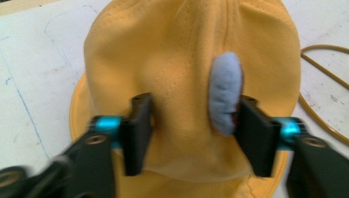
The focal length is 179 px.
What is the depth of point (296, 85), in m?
0.100
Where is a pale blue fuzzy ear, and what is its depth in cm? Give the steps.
Location: (225, 92)
Edges: (223, 134), (227, 52)
Size in the image = sqrt((227 - 223)**2 + (134 - 52)**2) = 82 px
Real size ~ 3.9 cm
Distance from the camera = focal length * real size / size in the image = 179 * 3.9 / 82 = 8.5 cm
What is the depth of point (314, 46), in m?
0.253
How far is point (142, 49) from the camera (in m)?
0.097
